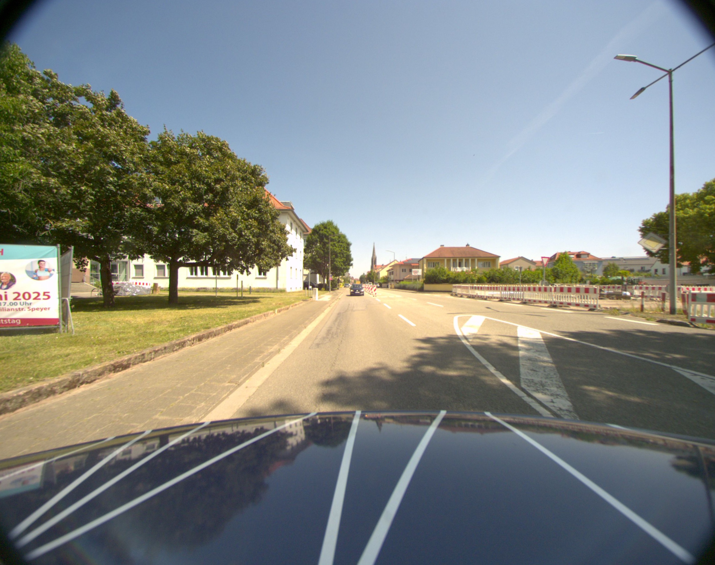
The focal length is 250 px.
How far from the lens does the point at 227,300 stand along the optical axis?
752 inches

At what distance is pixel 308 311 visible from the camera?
13813 mm

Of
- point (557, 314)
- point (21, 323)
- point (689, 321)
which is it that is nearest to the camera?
point (21, 323)

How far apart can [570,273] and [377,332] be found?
1252 inches

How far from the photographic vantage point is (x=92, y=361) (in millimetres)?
4254

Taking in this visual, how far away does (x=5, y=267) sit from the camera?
5.18 m

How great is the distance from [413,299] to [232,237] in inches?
589

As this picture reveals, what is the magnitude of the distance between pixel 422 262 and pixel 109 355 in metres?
56.1

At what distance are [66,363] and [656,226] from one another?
46935 mm

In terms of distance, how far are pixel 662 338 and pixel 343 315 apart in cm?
1073

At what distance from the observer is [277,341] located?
690 centimetres

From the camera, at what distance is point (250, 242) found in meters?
11.5

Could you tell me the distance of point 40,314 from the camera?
17.7ft

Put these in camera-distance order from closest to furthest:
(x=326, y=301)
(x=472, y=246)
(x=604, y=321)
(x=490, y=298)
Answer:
(x=604, y=321) → (x=490, y=298) → (x=326, y=301) → (x=472, y=246)

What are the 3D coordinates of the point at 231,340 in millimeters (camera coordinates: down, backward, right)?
(1509, -6900, -3504)

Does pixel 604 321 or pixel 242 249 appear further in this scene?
pixel 242 249

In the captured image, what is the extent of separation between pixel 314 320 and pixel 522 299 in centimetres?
1259

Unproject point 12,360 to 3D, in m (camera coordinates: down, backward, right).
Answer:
(1.29, -4.33, -5.97)

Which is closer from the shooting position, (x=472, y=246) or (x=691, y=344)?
(x=691, y=344)

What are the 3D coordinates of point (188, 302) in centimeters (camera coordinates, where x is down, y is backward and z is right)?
(119, -1768, -1198)

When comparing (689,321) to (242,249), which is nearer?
(689,321)

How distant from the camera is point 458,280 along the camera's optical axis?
3135 centimetres

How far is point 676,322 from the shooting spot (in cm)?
828
